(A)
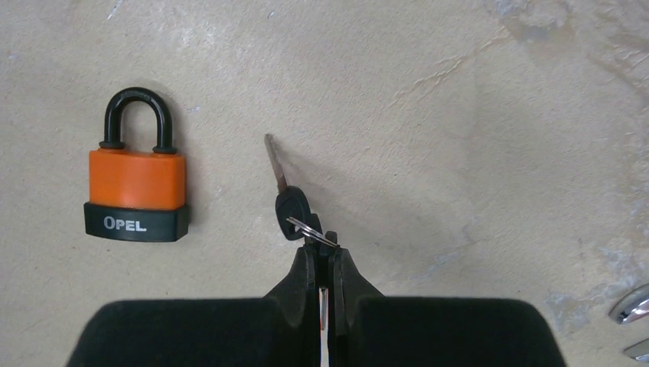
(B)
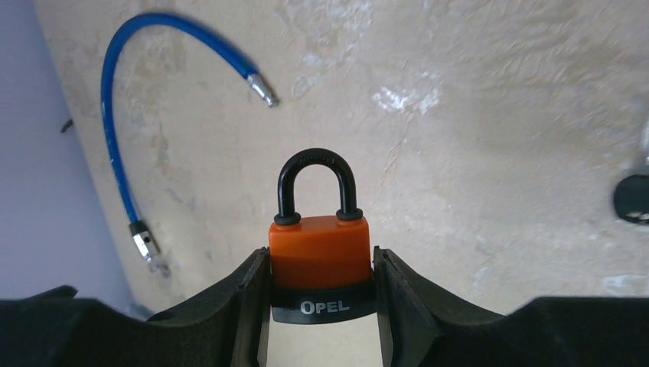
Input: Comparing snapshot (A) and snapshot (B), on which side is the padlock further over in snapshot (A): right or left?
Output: Left.
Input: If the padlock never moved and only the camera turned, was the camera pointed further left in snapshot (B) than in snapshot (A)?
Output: Yes.
